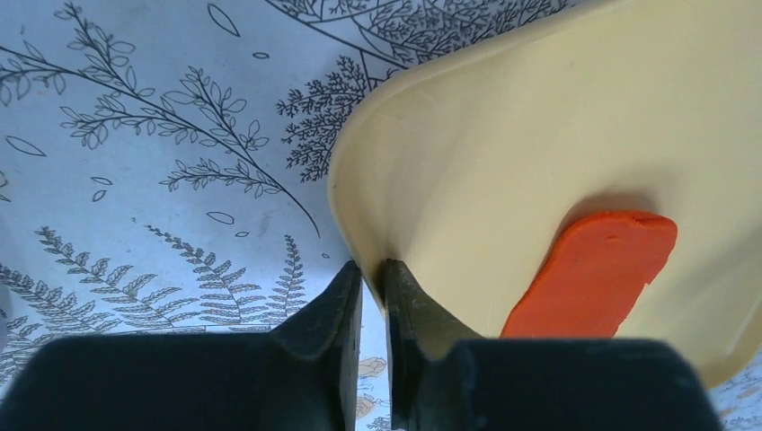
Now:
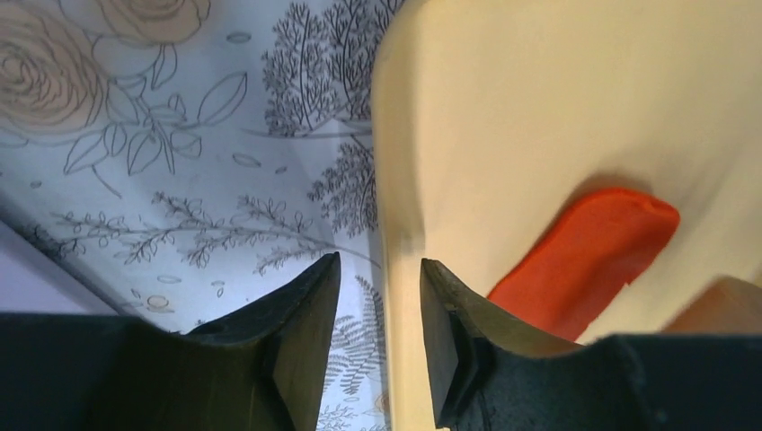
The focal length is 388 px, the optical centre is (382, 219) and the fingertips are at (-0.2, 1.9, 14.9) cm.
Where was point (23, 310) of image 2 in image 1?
out of view
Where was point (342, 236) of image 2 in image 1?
[293, 175]
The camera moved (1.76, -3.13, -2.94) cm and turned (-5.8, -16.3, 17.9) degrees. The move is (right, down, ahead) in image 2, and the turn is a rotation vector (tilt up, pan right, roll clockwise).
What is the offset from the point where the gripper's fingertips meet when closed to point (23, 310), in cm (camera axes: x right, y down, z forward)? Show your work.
In image 1: out of view, so can't triangulate
Depth by eye ≈ 13.8 cm
Right of the camera ≈ -13.0 cm
Down from the camera ≈ 3.3 cm
From the fingertips = (right, down, depth) − fingertips = (-13.0, 3.3, 13.8) − (-0.2, 1.9, 14.9) = (-12.8, 1.4, -1.1) cm
Between the fingers? no
